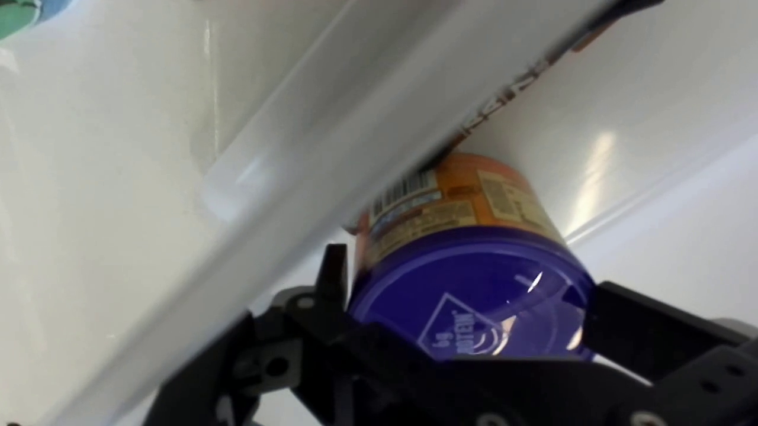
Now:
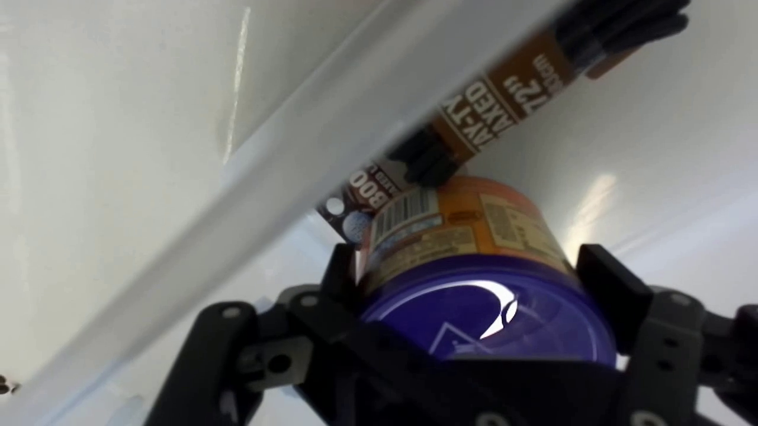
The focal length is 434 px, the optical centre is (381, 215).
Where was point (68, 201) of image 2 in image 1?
[46, 261]
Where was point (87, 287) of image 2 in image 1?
[79, 336]
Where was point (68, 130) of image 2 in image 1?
[32, 198]
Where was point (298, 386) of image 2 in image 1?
on the gripper
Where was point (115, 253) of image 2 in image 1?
[99, 302]
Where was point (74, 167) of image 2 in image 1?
[44, 230]
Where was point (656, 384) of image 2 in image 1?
on the gripper
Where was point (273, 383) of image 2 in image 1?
on the gripper
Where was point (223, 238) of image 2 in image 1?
[197, 276]
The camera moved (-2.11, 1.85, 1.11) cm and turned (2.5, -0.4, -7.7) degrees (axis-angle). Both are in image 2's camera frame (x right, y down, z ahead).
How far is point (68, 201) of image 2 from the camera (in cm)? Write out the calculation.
Same point in image 1: (46, 261)
Lens distortion: small
Without the rotation = (46, 261) rotated by (-2.5, 0.4, 7.7) degrees = (45, 235)
Parallax in y = 235 − 201 = 34 px
Pixels from centre = 235 − 215 = 20 px
Depth = (focal length × move down − pixels from centre × move ahead) / parallax = (434 × 1.85 − 20 × 1.11) / 34 = (802.9 − 22.2) / 34 = 780.7 / 34 = 23.0 cm
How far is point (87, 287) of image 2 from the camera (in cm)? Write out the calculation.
Same point in image 1: (79, 336)
Lens distortion: small
Without the rotation = (79, 336) rotated by (-2.5, 0.4, 7.7) degrees = (65, 314)
Parallax in y = 314 − 287 = 27 px
Pixels from centre = 314 − 215 = 99 px
Depth = (focal length × move down − pixels from centre × move ahead) / parallax = (434 × 1.85 − 99 × 1.11) / 27 = (802.9 − 109.89) / 27 = 693.01 / 27 = 25.7 cm
